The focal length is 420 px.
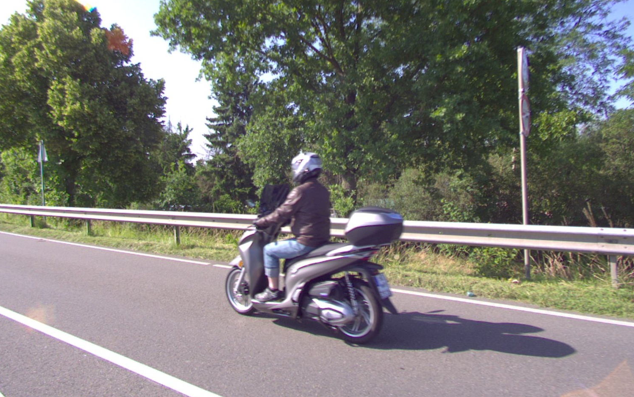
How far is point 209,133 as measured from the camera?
43068mm

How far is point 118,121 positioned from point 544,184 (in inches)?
657

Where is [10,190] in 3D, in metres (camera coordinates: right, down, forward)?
(-17.35, -0.42, 23.10)

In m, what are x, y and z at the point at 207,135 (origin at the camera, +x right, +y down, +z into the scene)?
(-10.87, -6.03, 41.01)

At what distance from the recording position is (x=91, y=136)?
16233mm

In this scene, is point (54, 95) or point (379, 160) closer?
point (379, 160)

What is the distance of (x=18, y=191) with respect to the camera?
23213 millimetres

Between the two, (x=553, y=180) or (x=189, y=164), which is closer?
(x=553, y=180)

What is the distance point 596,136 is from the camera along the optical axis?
15752mm

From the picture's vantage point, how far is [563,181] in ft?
50.8

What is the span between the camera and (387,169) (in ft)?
29.3

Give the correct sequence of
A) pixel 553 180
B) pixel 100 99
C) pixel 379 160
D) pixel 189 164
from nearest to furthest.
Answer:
1. pixel 379 160
2. pixel 553 180
3. pixel 100 99
4. pixel 189 164

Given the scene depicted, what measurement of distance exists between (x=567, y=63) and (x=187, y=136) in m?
40.3

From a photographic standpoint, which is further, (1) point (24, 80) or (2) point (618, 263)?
(1) point (24, 80)

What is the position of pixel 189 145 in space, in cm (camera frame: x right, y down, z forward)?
(-1345, -548, 4359)

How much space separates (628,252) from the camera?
4995mm

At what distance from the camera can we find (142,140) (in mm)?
19129

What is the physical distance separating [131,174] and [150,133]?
2.07 m

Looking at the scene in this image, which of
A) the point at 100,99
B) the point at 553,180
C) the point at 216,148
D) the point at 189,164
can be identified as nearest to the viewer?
the point at 553,180

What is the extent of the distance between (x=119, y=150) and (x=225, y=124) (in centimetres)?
2515

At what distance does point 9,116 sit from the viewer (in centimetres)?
1776

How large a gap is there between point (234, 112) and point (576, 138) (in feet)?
104

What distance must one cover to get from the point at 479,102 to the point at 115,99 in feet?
49.4
